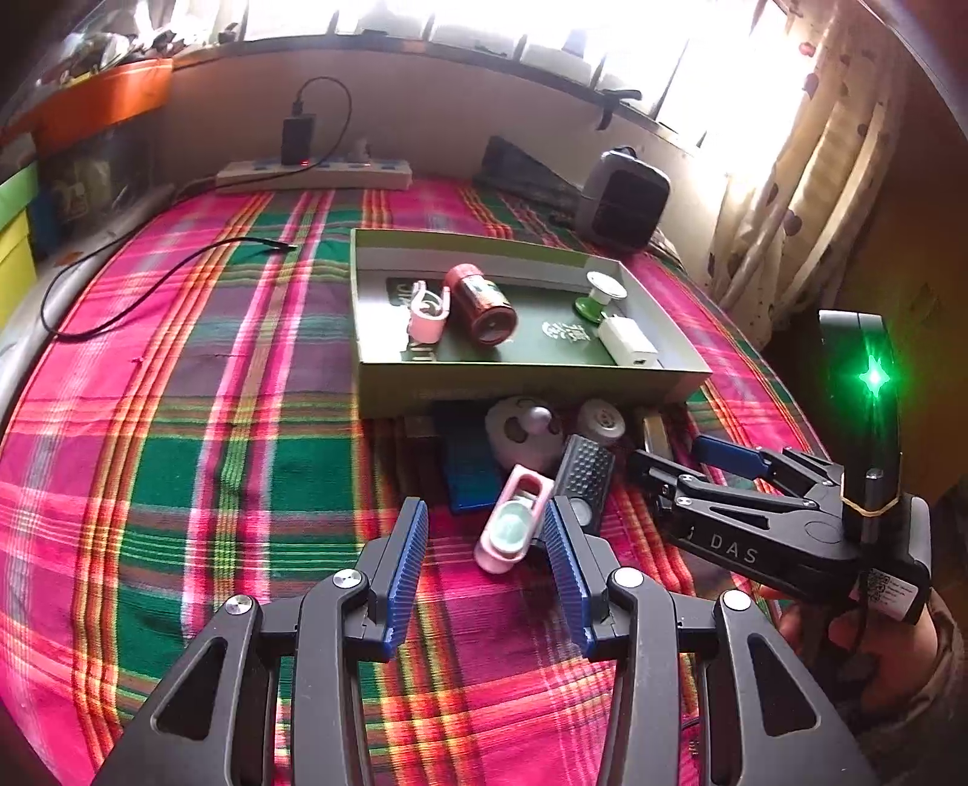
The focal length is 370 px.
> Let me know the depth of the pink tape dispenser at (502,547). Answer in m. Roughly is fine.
0.13 meters
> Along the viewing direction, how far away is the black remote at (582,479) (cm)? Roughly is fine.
16 centimeters
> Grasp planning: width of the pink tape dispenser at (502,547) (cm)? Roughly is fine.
2 centimeters
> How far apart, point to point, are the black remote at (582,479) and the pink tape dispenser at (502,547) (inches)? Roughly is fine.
2 inches
